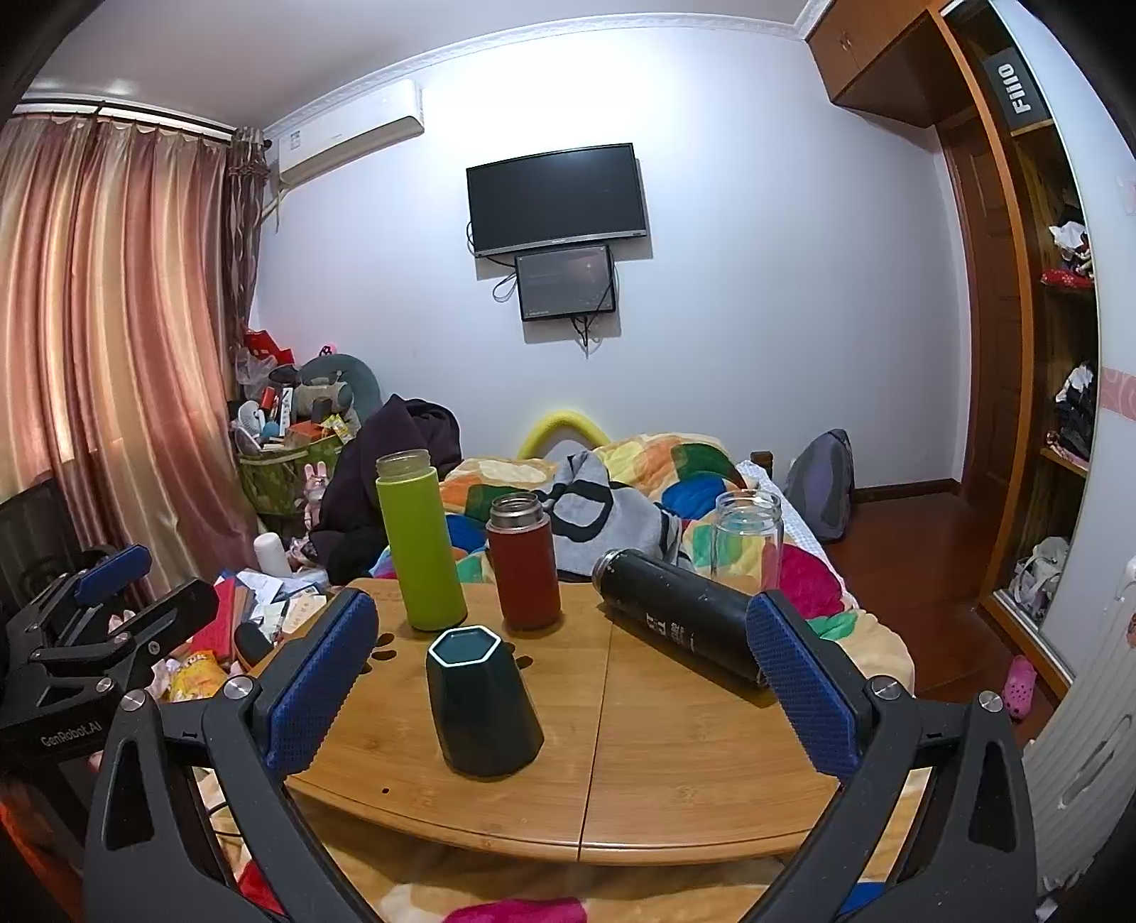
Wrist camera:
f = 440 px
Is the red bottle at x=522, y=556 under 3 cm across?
No
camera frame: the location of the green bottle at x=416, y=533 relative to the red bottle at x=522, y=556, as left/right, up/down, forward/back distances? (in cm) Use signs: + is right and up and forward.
-10.3, 1.8, 0.7
